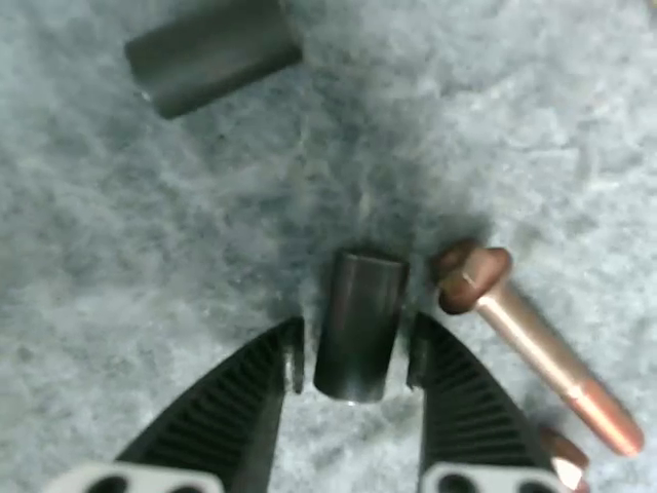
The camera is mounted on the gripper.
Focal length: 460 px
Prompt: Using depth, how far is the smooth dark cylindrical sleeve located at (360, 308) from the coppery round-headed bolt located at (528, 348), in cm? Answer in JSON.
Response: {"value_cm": 5.0}

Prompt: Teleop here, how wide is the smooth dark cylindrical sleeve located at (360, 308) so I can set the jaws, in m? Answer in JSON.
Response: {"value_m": 0.020}

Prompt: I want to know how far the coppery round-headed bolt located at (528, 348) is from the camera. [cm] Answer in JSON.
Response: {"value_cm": 13.1}

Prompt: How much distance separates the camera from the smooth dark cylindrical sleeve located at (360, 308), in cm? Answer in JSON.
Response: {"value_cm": 12.2}

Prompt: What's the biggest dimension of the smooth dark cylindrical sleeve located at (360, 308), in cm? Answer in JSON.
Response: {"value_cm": 4.2}

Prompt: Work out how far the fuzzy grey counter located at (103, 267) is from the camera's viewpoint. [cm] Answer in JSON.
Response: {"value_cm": 13.1}

